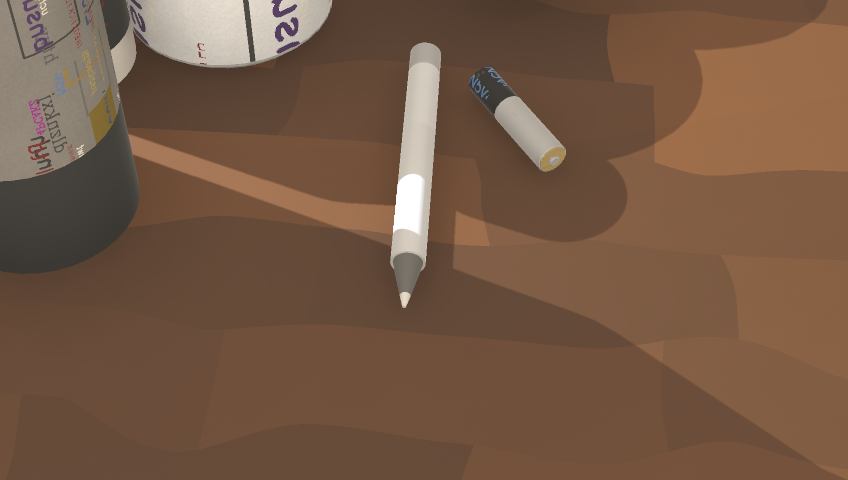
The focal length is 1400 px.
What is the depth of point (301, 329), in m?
0.408
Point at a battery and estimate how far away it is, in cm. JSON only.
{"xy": [517, 119], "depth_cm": 45.3}
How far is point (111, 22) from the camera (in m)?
0.462
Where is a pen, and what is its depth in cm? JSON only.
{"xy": [415, 168], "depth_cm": 43.7}
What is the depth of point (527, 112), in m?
0.454
